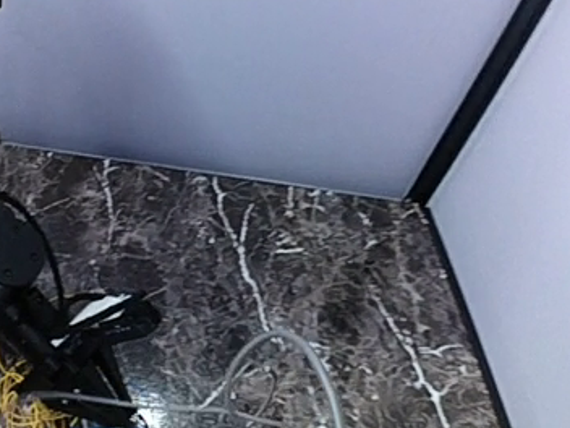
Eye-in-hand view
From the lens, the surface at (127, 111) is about 770 mm away.
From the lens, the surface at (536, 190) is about 696 mm away.
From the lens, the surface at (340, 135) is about 863 mm away.
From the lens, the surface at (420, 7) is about 709 mm away.
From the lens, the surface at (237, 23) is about 695 mm away.
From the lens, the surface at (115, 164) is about 770 mm away.
